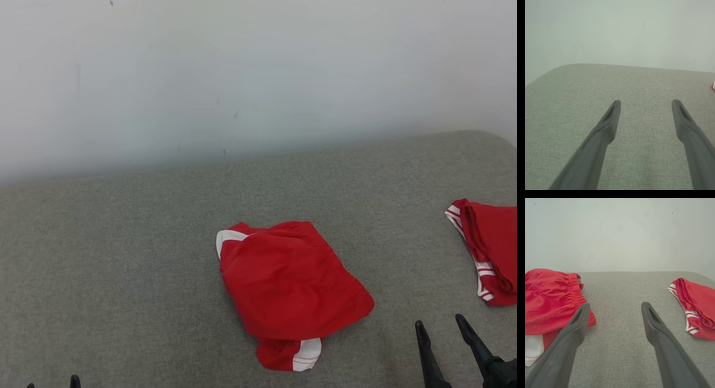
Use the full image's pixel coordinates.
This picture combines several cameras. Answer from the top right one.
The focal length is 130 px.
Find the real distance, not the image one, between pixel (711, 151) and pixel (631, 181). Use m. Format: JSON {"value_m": 0.140}
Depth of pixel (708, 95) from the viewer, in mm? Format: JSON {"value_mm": 279}
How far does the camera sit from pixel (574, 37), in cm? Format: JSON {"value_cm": 62.8}
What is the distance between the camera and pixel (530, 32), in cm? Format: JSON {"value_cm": 65.2}
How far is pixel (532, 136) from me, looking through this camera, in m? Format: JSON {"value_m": 0.229}
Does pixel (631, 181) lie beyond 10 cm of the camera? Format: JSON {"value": true}
